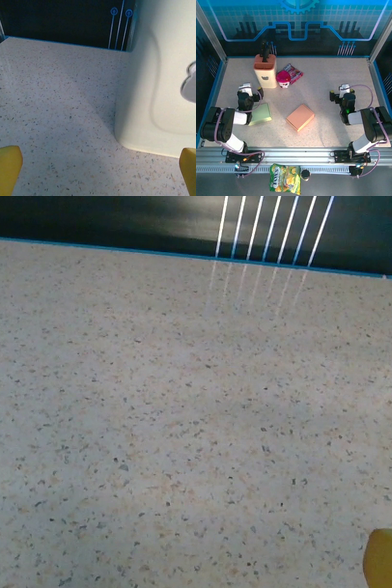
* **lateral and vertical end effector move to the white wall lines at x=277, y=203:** 0.11 meters right, then 0.09 meters up
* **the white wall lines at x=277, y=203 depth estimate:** 0.40 meters
